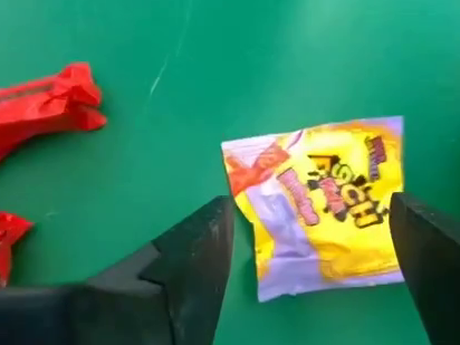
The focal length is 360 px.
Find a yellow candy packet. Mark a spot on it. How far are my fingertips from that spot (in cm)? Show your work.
Where the fingertips would meet: pixel (309, 215), depth: about 10.9 cm
Yellow candy packet: pixel (322, 205), depth: about 13.6 cm
Forward = object depth - fingertip depth = 13.6 - 10.9 = 2.7 cm
Right of the fingertips: about 0.7 cm
Down from the fingertips: about 0.1 cm
Total distance = sqrt(forward^2 + right^2 + down^2) = sqrt(2.7^2 + 0.7^2 + 0.1^2) = 2.8 cm
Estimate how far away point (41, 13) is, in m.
0.153
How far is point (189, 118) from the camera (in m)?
0.154
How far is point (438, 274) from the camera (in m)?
0.078
